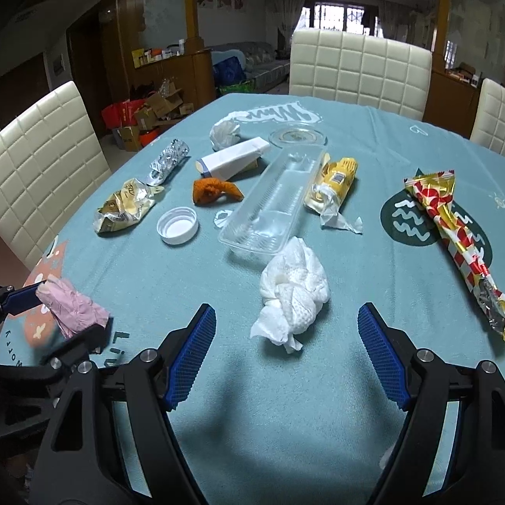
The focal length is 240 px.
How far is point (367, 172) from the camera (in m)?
0.277
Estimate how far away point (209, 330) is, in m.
0.108
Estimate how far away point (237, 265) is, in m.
0.187
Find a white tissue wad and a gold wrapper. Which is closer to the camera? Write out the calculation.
White tissue wad: at (294, 290), depth ≈ 14.5 cm
Gold wrapper: at (128, 204), depth ≈ 20.9 cm
Depths: 14.5 < 20.9
Closer to the camera: white tissue wad
